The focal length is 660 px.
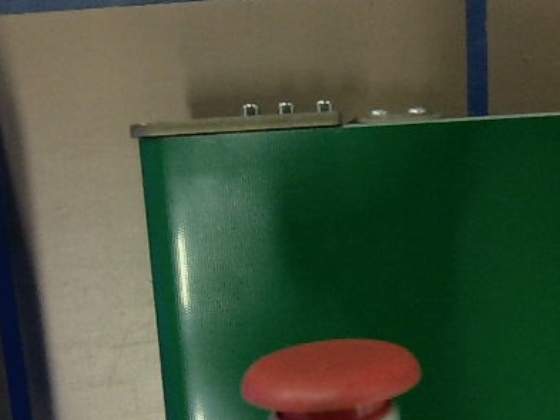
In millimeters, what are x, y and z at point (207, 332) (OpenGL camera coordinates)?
(-29, -49, -264)

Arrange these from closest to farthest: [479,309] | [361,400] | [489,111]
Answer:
[361,400] → [479,309] → [489,111]

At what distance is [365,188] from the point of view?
0.257m

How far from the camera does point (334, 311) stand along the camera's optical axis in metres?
0.262

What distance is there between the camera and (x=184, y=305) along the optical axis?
0.263m

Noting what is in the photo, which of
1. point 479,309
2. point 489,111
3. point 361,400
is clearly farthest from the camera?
point 489,111

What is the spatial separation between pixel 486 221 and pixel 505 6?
0.393ft

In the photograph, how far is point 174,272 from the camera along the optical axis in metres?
0.262

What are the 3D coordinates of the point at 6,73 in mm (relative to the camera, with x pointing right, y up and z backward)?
(-130, 65, -328)

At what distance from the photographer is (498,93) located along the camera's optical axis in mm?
320

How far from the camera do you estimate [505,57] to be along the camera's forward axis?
0.318 m

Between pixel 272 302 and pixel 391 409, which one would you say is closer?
pixel 391 409

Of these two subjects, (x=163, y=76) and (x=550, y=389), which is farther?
(x=163, y=76)

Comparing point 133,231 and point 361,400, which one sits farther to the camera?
point 133,231

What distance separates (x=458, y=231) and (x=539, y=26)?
12.5cm

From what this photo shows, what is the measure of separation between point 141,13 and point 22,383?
19.5cm

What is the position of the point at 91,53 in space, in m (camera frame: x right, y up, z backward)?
(-0.089, 0.074, -0.325)

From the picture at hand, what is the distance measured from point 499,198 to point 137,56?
181 mm

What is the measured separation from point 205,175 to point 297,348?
0.353ft

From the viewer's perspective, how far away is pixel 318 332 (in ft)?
0.861

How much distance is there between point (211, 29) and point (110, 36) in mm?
48

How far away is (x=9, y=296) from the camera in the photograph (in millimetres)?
337

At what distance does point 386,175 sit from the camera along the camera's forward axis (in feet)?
0.842
